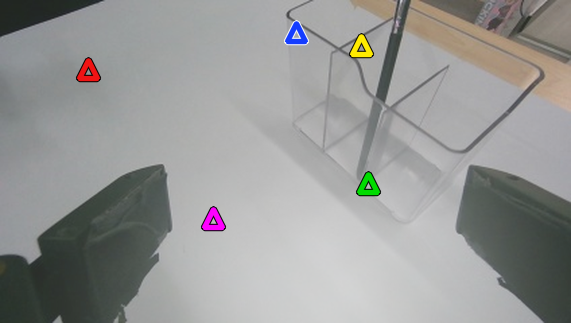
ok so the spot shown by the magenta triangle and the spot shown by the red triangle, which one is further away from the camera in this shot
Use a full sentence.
In this photo, of the spot shown by the magenta triangle and the spot shown by the red triangle, the more distant one is the spot shown by the red triangle.
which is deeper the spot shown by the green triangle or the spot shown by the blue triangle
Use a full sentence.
Looking at the spot shown by the green triangle and the spot shown by the blue triangle, the one further back is the spot shown by the green triangle.
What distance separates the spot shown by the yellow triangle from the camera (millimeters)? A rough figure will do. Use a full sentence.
The camera is separated from the spot shown by the yellow triangle by 175 mm.
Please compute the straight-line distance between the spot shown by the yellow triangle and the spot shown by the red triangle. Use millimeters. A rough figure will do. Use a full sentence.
The straight-line distance between the spot shown by the yellow triangle and the spot shown by the red triangle is 302 mm.
